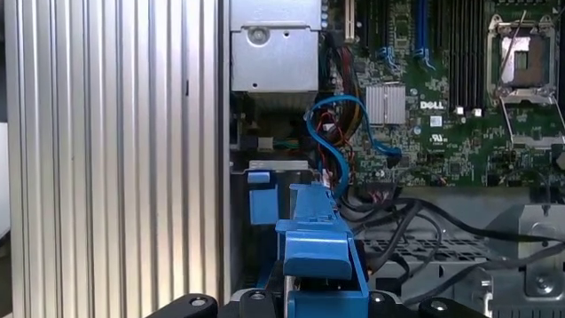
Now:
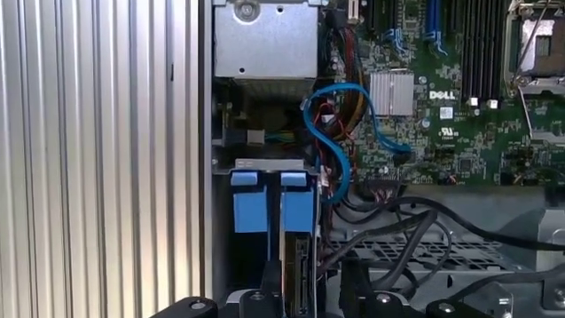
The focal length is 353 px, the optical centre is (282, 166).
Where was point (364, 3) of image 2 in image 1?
[359, 24]
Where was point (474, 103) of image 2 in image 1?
[461, 112]
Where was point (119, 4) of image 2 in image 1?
[140, 28]
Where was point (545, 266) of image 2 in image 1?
[526, 255]
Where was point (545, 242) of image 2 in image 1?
[526, 234]
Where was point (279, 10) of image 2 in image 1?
[286, 34]
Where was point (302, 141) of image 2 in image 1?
[305, 147]
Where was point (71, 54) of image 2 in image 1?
[97, 73]
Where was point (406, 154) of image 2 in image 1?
[397, 156]
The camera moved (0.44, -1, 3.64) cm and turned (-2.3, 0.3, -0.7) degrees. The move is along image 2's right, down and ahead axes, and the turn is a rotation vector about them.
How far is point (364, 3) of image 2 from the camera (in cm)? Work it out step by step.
Match in image 1: (359, 24)
Lens distortion: small
Corrected for the turn = (359, 24) rotated by (2.3, -0.3, 0.7) degrees = (360, 8)
Disparity in y = 8 - 3 = 5 px, too small to triangulate
Estimated depth ≈ 34.4 cm
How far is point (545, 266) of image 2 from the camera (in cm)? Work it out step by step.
Match in image 1: (526, 255)
Lens distortion: small
Corrected for the turn = (526, 255) rotated by (2.3, -0.3, 0.7) degrees = (520, 243)
Disparity in x = 520 - 545 = -25 px
Pixels from centre = 520 - 282 = 238 px
Depth = (focal length × move right - pixels from centre × move ahead) / disparity = (353 × 0.44 - 238 × 3.64) / (-25) = (155.32 - 866.32) / (-25) = -711 / (-25) = 28.4 cm
